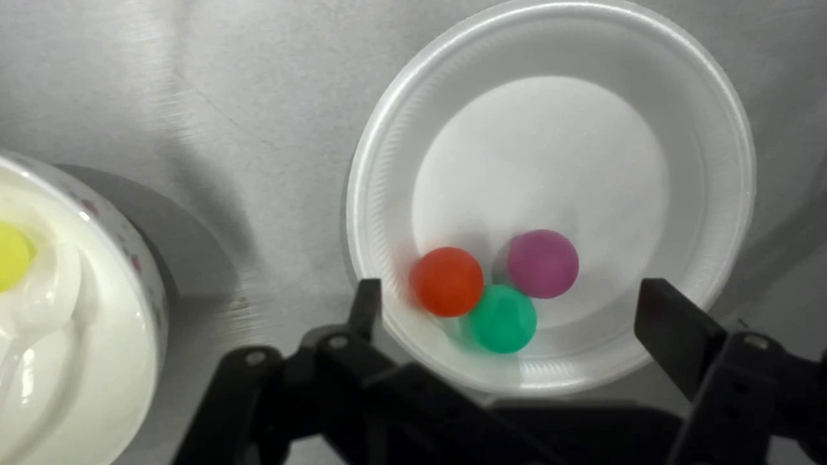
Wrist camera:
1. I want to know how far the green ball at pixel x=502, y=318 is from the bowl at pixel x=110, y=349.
22.3 cm
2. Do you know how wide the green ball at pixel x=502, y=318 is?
3.5 cm
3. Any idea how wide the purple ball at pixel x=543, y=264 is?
3.9 cm
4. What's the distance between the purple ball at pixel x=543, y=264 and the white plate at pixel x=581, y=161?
6.7 cm
